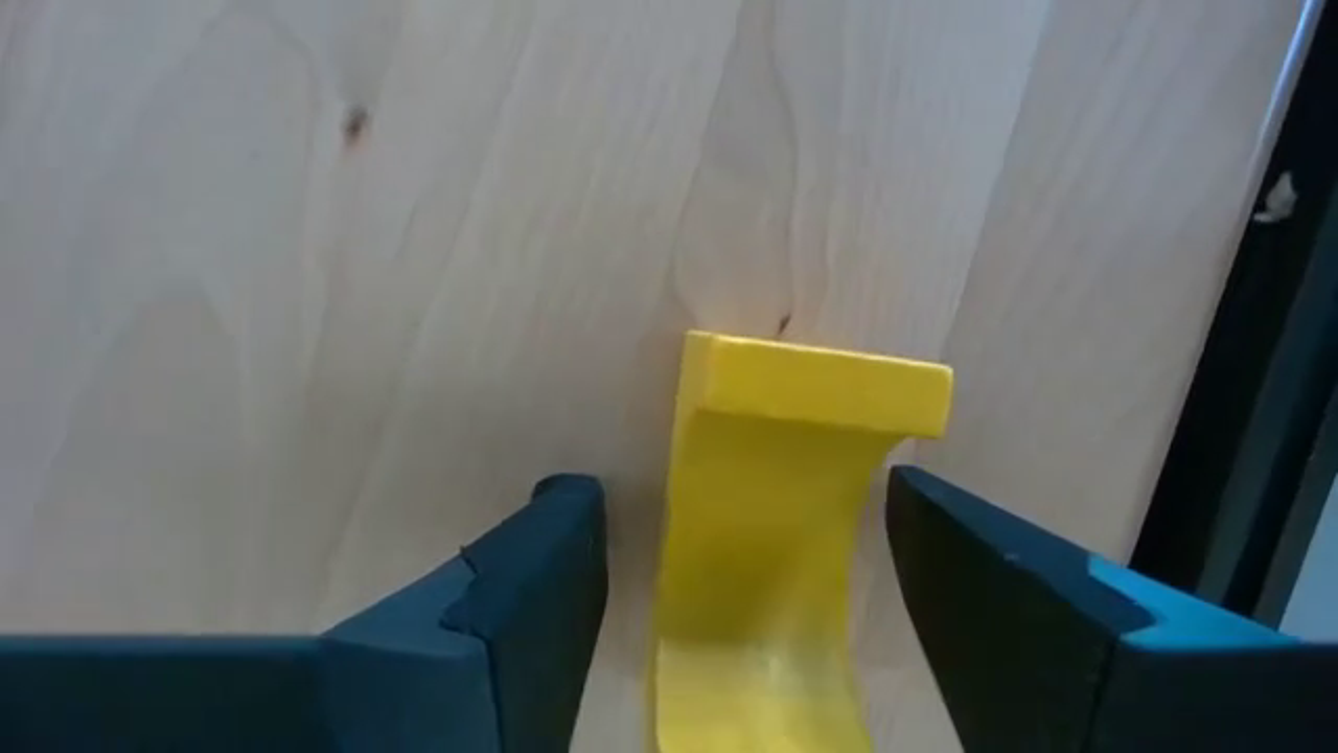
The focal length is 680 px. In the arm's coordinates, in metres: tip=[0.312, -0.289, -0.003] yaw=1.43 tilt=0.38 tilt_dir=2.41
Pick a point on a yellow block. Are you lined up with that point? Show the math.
Yellow block: at (778, 523)
Going straight down, the gripper lands at: (737, 501)
Gap right in the image ~ 0.002 m
Gap up in the image ~ 0.000 m
Image right, in the arm's axes = (cos(yaw), sin(yaw)) = (cos(1.43), sin(1.43)) = (0.140, 0.990)
Image up, in the arm's axes = (-sin(yaw), cos(yaw)) = (-0.990, 0.140)
Move = gap right * image right + gap up * image up = 0.002 * (0.140, 0.990) + 0.000 * (-0.990, 0.140) = (0.000, 0.002) m
Target = tip + move = (0.312, -0.289) + (0.000, 0.002) = (0.312, -0.287) m
Length of the move = sqrt(0.000**2 + 0.002**2) = 0.002 m
Lined up (within 0.02 m)? 0.002 < 0.02, so yes
